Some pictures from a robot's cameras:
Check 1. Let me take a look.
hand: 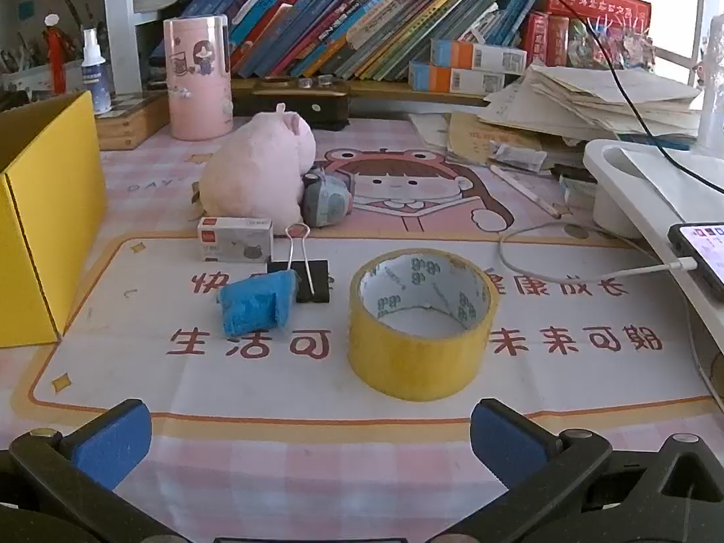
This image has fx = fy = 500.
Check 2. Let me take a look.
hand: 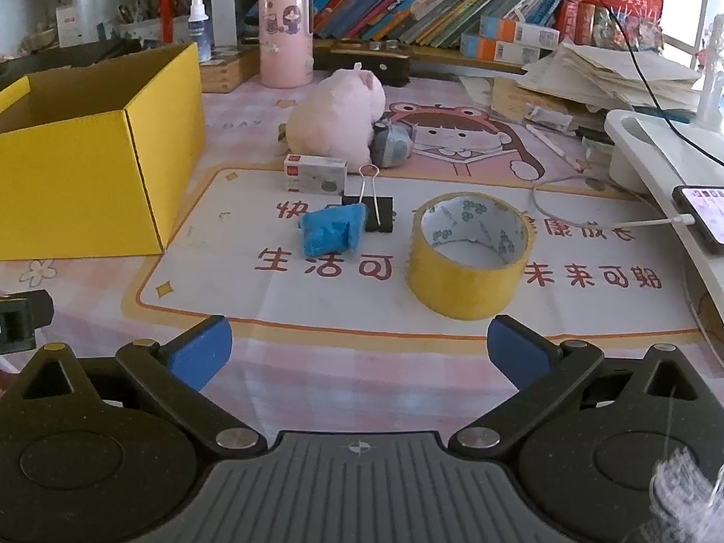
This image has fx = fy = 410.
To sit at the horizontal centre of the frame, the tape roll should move left.
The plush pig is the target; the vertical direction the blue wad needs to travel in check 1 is up.
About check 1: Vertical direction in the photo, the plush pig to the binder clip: down.
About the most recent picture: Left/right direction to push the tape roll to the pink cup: left.
